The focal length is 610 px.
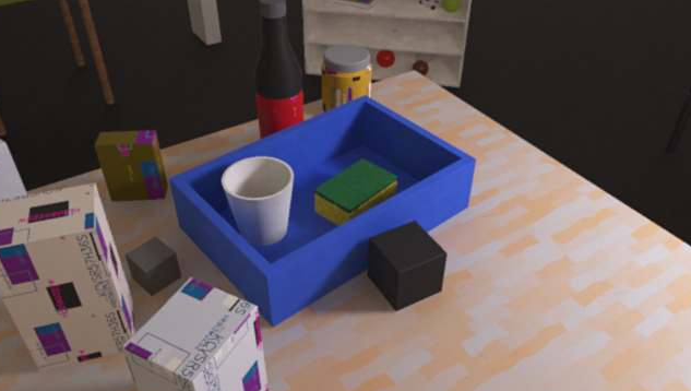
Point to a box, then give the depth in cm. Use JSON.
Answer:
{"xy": [200, 370], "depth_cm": 42.4}

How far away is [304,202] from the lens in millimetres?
771

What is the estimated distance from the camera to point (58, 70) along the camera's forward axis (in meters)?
2.471

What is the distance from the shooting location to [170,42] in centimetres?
268.5

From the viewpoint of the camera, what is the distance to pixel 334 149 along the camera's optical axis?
2.748 ft

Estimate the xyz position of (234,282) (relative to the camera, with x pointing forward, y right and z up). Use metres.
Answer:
(0.659, -0.121, -0.094)

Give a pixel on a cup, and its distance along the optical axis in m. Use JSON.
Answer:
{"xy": [260, 213], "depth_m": 0.667}

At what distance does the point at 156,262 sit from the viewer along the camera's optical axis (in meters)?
0.637

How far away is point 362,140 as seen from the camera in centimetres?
86.9

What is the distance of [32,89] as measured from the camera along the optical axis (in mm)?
2350

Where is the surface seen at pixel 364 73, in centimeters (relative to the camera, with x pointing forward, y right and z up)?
(88.5, 2.7, 17.8)

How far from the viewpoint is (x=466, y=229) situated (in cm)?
73.7

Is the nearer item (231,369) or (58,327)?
(231,369)

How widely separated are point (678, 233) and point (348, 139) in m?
1.288

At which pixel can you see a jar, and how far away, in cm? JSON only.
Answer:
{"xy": [345, 74], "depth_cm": 87.8}

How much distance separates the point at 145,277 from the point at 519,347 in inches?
15.29

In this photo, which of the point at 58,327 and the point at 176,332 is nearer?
the point at 176,332

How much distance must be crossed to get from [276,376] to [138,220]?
29.5cm

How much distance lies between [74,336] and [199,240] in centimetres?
17.7
